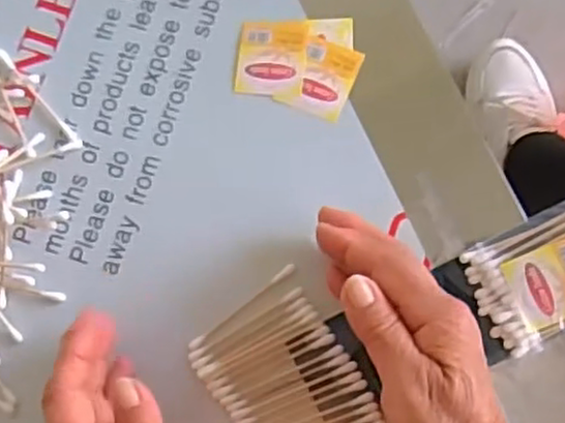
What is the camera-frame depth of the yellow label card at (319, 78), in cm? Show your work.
Edges: (334, 43), (305, 112)
True size across the line of sight ≈ 4.2 cm
Apparent size = √((334 − 305)² + (112 − 43)²) = 75 px
Focal length ≈ 730 px
Depth = focal length × true size ÷ apparent size = 730 × 4.2 ÷ 75 = 40.9 cm
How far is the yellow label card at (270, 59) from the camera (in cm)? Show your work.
Edges: (271, 21), (271, 97)
True size across the line of sight ≈ 4.4 cm
Apparent size = 97 − 21 = 76 px
Depth = focal length × true size ÷ apparent size = 730 × 4.4 ÷ 76 = 42.3 cm
